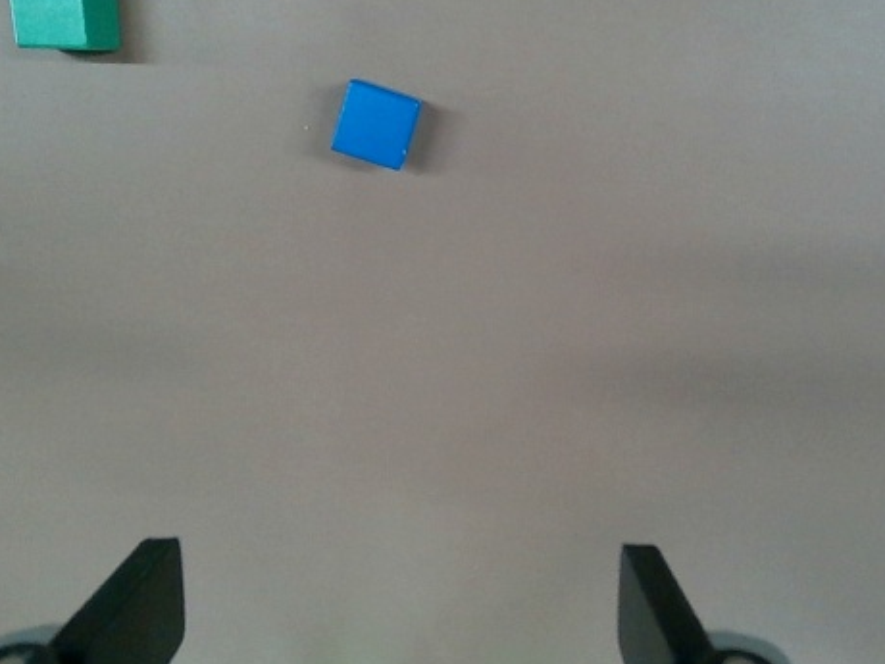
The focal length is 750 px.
Centering the tool tip on the blue cube located at (379, 118) calls for a sideways translation of 40 millimeters left.
In the pointing direction, the distance still to close between the jaws and the blue cube located at (379, 118) is 360 millimeters.
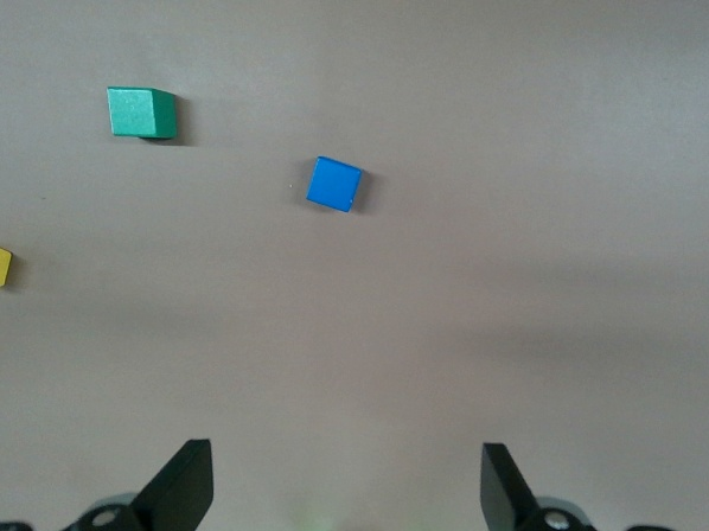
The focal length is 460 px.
Centering the tool tip on the blue cube located at (333, 189) calls for a sideways translation of 40 millimeters left.
In the pointing direction, the distance still to close between the jaws and the blue cube located at (333, 189) is 362 millimeters.
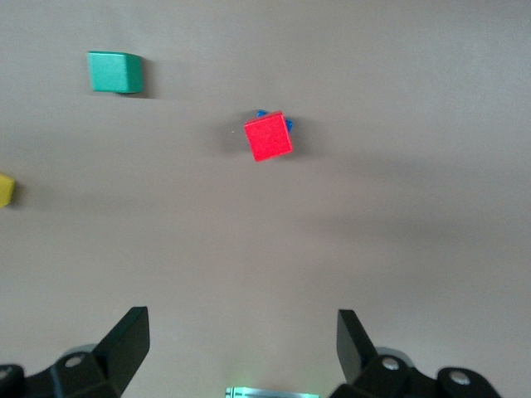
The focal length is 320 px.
Centering the tool tip on the red block calls for a sideways translation of 12 millimeters right.
In the pointing direction, the distance still to close between the jaws and the green cube located at (114, 72) is 278 millimeters.
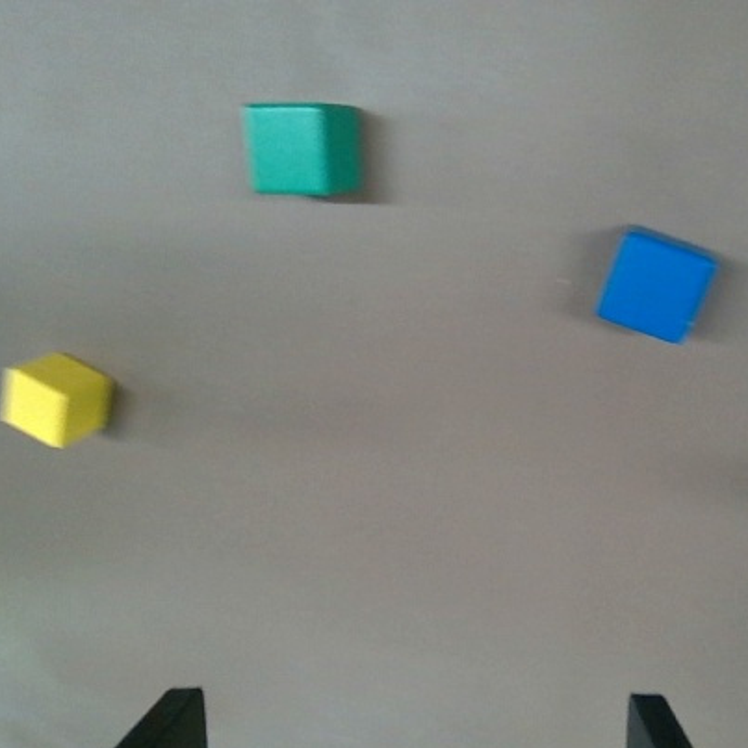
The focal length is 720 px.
Centering the tool tip on the green cube located at (305, 143) calls for a sideways translation of 82 millimeters left.
In the pointing direction, the distance still to close between the jaws and the blue cube located at (659, 277) is 242 millimeters.
